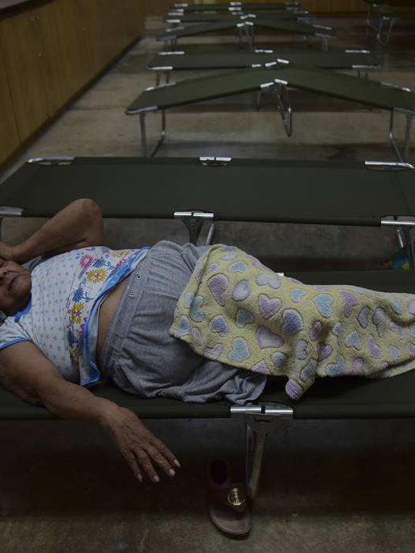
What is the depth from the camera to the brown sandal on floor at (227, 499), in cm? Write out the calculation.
Opposite edges: (224, 460), (229, 537)
Physical size parallel to the image plane ≈ 19.5 cm
Apparent size = √((229 - 224)² + (537 - 460)²) = 77 px
Focal length ≈ 530 px
Depth = focal length × physical size / apparent size = 530 × 19.5 / 77 = 134.2 cm
